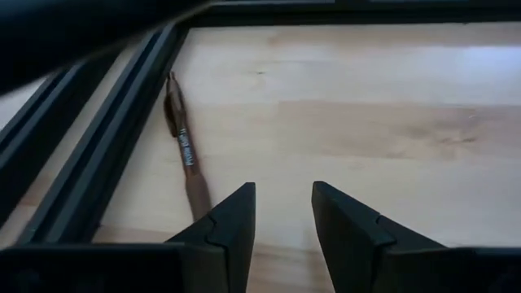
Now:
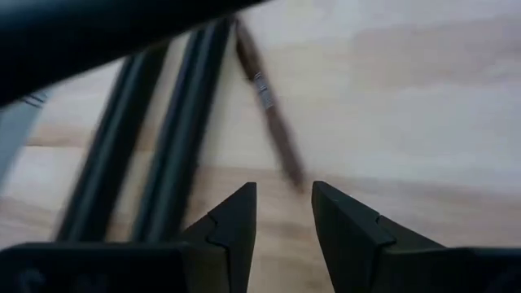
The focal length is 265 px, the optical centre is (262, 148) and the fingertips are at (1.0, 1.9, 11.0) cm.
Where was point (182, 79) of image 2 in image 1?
[99, 121]
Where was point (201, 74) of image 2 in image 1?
[122, 118]
